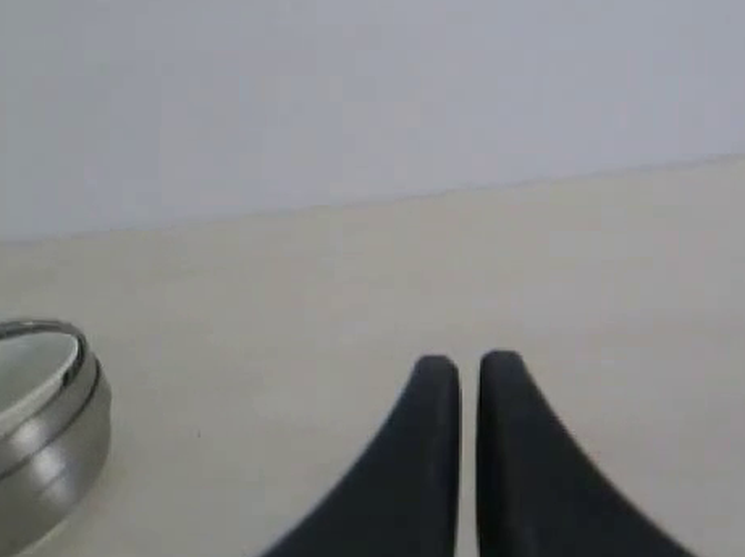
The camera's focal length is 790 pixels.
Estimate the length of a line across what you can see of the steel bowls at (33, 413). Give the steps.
Actual span: about 12.2 cm
Opposite edges: (33, 320), (33, 543)
Apparent span = 543 - 320 = 223 px
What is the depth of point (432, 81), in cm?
67.4
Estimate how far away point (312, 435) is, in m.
0.45
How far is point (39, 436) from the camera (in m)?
0.38
